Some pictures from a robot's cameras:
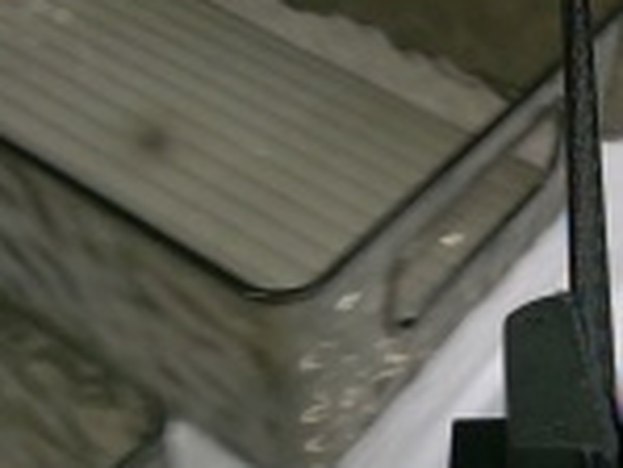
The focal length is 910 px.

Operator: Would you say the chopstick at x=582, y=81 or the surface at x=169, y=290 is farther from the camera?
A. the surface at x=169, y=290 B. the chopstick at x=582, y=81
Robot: A.
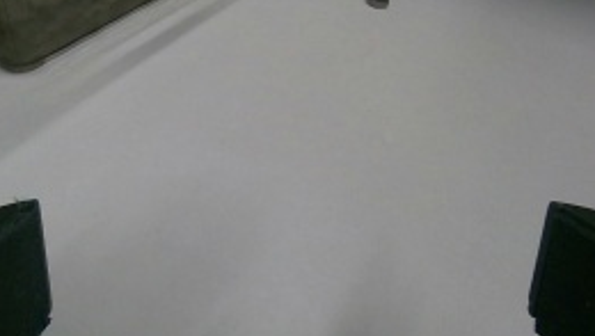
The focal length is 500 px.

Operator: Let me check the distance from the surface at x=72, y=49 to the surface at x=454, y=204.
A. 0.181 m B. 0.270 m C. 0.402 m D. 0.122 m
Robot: A.
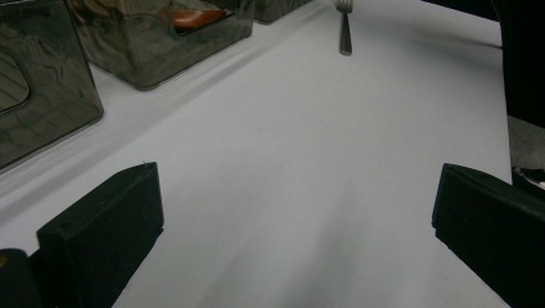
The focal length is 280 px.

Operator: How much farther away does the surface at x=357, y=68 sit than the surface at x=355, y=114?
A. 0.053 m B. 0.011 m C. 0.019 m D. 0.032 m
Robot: A.
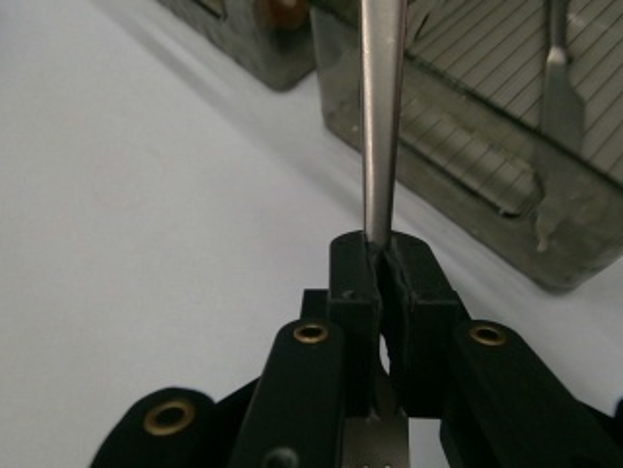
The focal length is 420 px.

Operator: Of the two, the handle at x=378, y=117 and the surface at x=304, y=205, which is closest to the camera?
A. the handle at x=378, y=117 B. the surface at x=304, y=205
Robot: A.
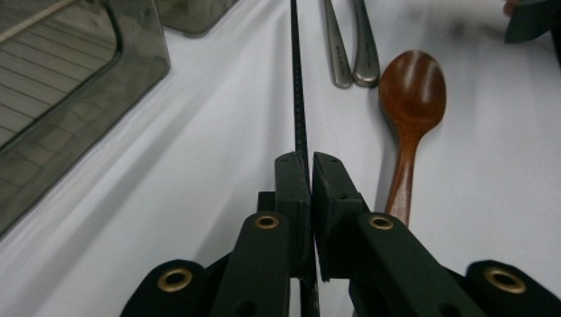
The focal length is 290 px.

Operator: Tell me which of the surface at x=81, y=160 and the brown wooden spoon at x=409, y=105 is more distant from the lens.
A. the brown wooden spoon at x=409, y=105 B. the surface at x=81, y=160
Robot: A.
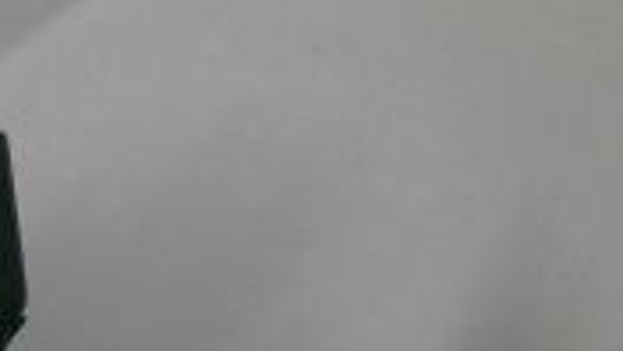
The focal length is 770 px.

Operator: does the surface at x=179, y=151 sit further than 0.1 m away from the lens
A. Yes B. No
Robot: A.
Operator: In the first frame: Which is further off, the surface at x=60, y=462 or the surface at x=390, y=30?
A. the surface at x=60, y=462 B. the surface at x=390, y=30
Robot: B.
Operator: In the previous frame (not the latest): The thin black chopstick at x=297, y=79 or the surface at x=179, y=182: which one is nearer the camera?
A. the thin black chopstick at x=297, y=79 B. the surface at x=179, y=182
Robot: B.
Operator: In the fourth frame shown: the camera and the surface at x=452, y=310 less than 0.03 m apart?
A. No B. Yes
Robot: A.
